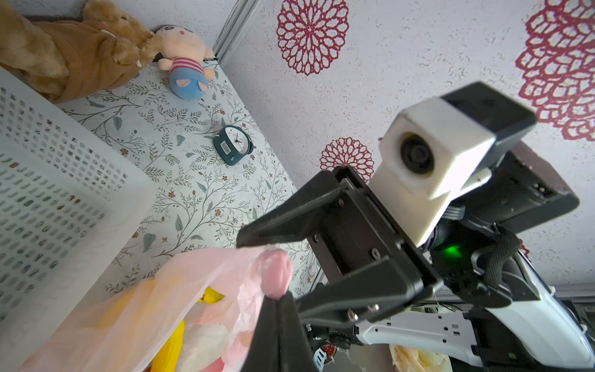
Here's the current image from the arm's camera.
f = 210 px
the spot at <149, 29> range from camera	48.2 cm
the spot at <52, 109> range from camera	26.6 cm
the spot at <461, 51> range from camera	41.9 cm
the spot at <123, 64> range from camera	34.3 cm
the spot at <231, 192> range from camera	52.2 cm
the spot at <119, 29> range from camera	36.8 cm
